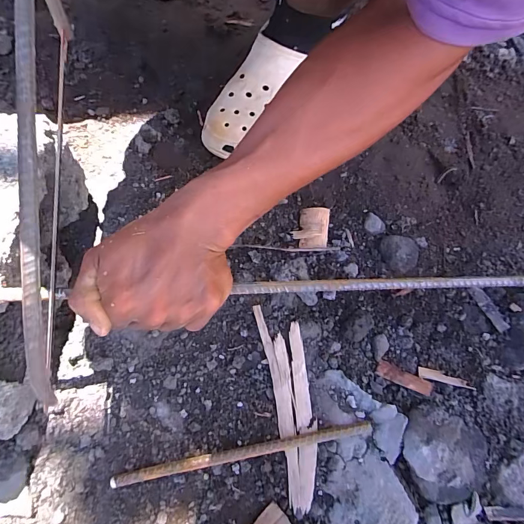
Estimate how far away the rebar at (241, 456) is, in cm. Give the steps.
Edges: (110, 483), (371, 425)
Physical span ≈ 25.5 cm
Span in the image = √((371 - 110)² + (483 - 425)²) = 267 px
Focal length ≈ 350 px
Depth = focal length × physical span / span in the image = 350 × 25.5 / 267 = 33.4 cm
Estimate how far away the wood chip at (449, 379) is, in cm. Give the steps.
Edges: (418, 373), (474, 387)
Physical span ≈ 6.0 cm
Span in the image = √((474 - 418)² + (387 - 373)²) = 58 px
Depth = focal length × physical span / span in the image = 350 × 6.0 / 58 = 36.2 cm
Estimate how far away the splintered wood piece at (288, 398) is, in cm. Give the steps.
Edges: (259, 305), (300, 516)
Physical span ≈ 21.5 cm
Span in the image = √((300 - 259)² + (516 - 305)²) = 215 px
Depth = focal length × physical span / span in the image = 350 × 21.5 / 215 = 35.0 cm
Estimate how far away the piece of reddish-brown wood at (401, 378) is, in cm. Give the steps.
Edges: (376, 366), (432, 390)
Physical span ≈ 6.4 cm
Span in the image = √((432 - 376)² + (390 - 366)²) = 61 px
Depth = focal length × physical span / span in the image = 350 × 6.4 / 61 = 36.7 cm
